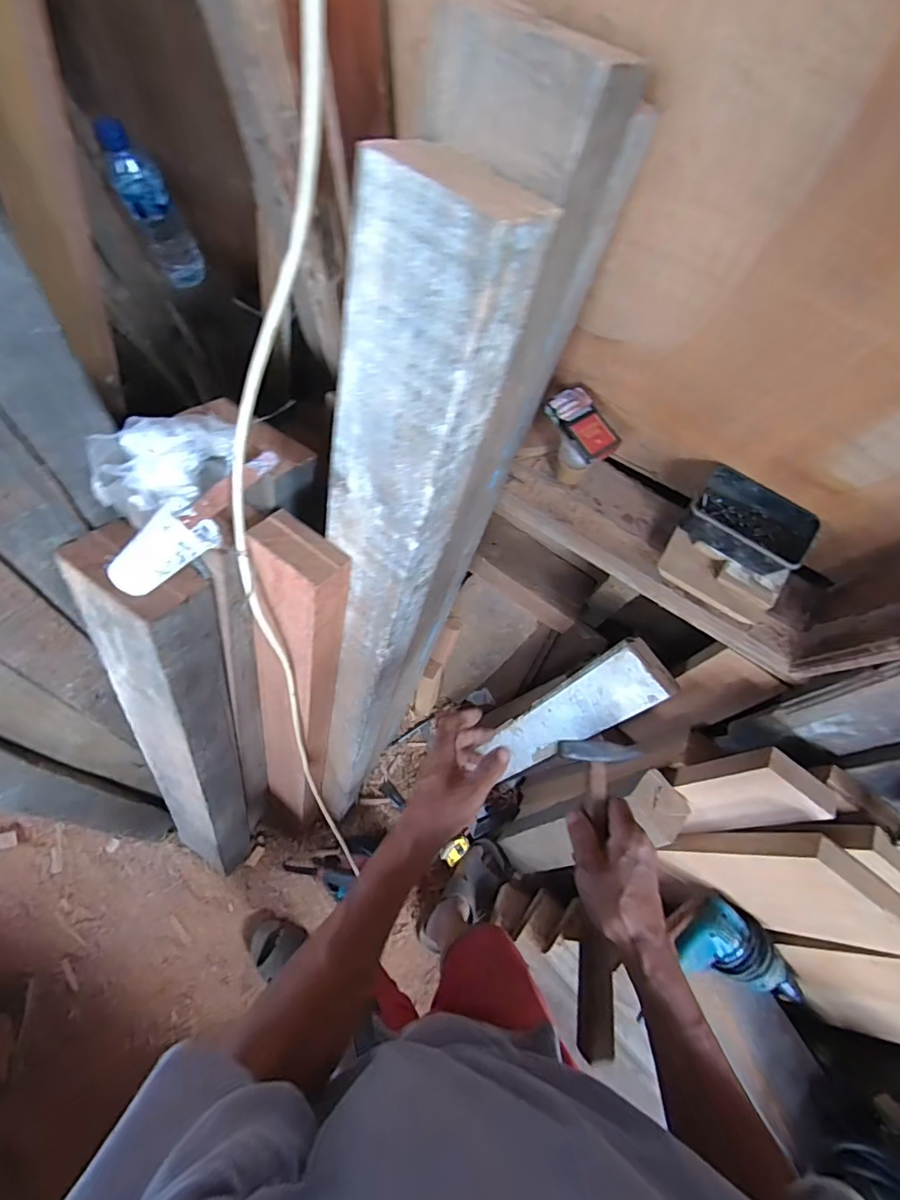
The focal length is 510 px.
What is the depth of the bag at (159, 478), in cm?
53.0
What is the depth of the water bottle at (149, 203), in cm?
78.6
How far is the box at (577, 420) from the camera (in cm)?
65.1
